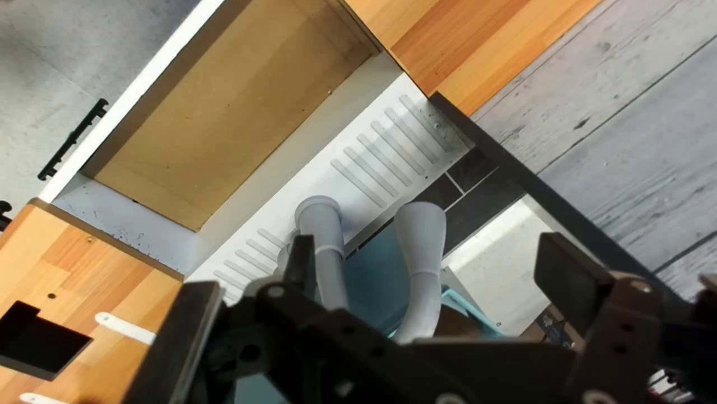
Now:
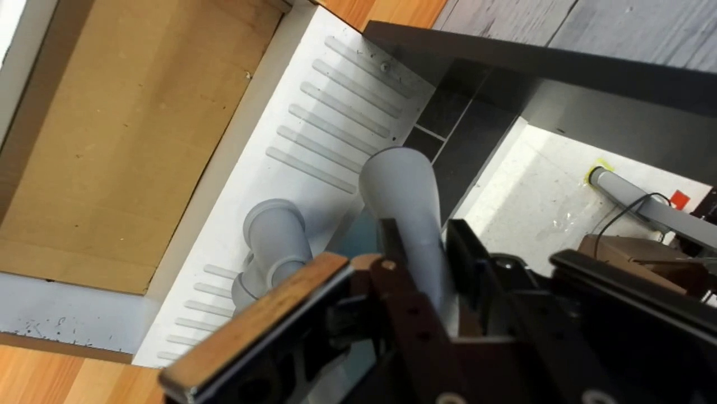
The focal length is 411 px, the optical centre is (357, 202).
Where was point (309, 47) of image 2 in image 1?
[387, 98]
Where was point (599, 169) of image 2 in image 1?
hidden
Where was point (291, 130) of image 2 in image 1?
[354, 151]
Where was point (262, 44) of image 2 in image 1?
[348, 70]
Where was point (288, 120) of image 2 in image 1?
[354, 144]
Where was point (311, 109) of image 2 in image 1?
[373, 141]
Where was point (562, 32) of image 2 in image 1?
[563, 159]
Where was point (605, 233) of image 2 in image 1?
hidden
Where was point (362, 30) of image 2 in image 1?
[428, 96]
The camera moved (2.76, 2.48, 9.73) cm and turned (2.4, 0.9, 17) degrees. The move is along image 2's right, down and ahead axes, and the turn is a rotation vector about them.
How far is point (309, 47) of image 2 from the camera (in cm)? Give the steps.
Same point in image 1: (387, 98)
Lens distortion: small
With the camera's turn undone = (387, 98) rotated by (-2.4, -0.9, -17) degrees = (351, 113)
Shift in y = 113 - 47 = 66 px
Pixels from centre = 113 - 202 = -89 px
Depth = (focal length * move down - pixels from centre * move ahead) / shift = (411 * 2.48 - (-89) * 9.73) / 66 = (1019.28 - (-865.97)) / 66 = 1885.25 / 66 = 28.6 cm
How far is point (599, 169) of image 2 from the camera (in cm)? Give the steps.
Same point in image 1: hidden, so can't triangulate
Depth ≈ 121.9 cm
